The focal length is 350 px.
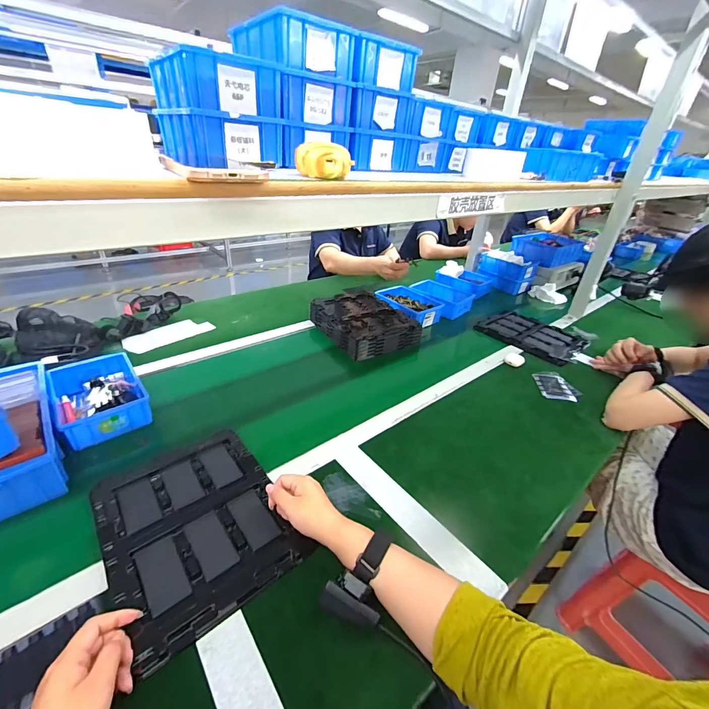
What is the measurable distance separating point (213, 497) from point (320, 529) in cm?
18.6

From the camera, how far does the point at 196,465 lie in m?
0.56

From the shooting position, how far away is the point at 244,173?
1.097 feet

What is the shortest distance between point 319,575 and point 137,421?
43.7cm

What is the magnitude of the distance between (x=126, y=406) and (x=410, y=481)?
0.52 m

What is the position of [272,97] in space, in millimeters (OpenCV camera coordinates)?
(-114, -356, 478)

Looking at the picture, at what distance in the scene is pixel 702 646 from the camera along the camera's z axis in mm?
920

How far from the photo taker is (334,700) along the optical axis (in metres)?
0.34

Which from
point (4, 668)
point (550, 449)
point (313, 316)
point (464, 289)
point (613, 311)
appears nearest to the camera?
point (4, 668)

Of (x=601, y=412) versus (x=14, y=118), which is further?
(x=601, y=412)

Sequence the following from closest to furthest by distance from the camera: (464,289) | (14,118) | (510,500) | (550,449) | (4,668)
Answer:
(14,118) < (4,668) < (510,500) < (550,449) < (464,289)

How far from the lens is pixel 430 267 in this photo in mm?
1758

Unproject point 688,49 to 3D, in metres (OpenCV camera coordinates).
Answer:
(0.819, -0.748, 0.847)

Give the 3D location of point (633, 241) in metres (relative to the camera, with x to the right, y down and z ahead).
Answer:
(1.815, -0.736, 2.243)

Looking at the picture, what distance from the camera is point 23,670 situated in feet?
1.12

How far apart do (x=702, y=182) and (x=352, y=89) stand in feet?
8.12

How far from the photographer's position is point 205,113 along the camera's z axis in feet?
1.43

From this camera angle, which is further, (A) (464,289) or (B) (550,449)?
(A) (464,289)

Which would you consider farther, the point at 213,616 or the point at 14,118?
the point at 213,616

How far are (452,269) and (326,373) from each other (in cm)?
78.6

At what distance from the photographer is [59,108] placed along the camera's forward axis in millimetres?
311

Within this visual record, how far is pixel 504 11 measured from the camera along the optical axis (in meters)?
1.04

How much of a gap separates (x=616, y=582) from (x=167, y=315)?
139.9cm
